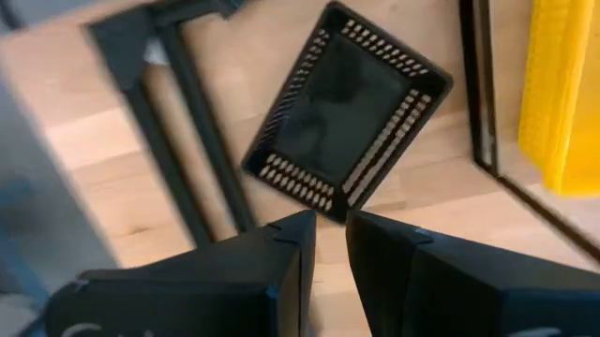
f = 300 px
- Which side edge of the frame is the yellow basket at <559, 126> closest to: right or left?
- right
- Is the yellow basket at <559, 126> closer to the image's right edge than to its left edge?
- yes
